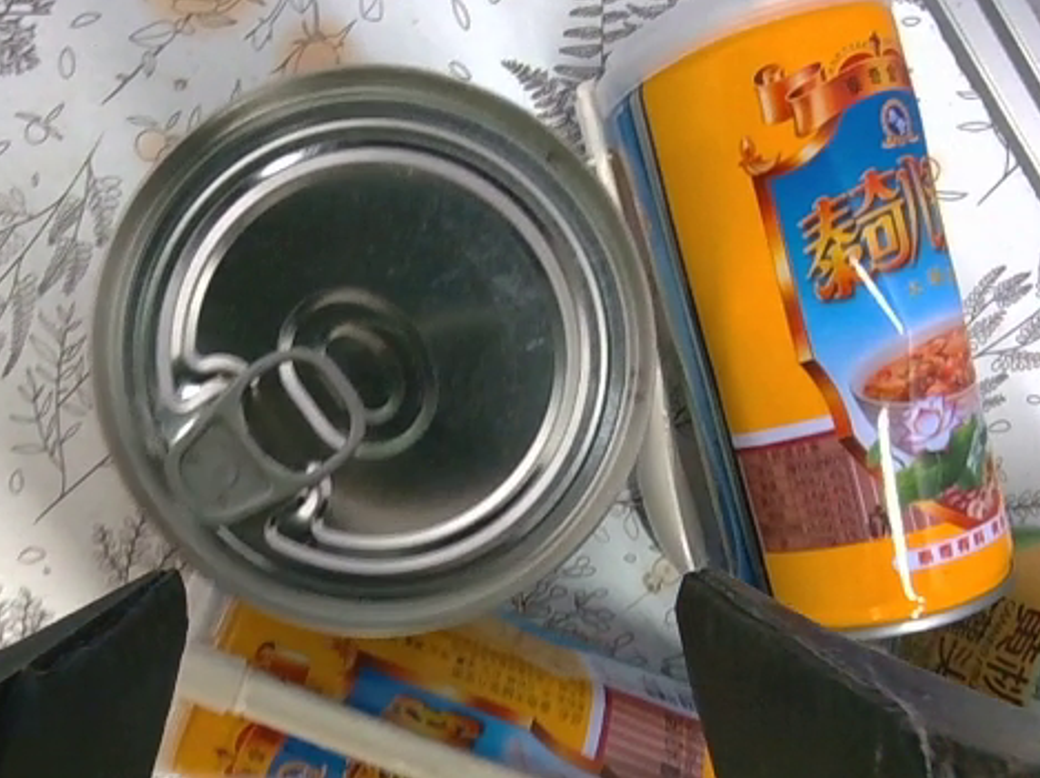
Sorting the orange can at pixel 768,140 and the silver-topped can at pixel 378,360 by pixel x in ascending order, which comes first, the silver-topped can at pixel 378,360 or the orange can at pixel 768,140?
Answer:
the silver-topped can
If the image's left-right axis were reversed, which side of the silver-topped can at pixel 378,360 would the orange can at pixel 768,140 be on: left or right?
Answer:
left
